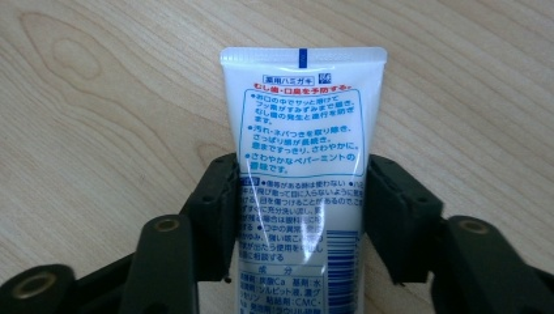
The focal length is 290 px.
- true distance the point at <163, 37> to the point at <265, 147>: 7 cm.
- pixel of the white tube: <301, 177>
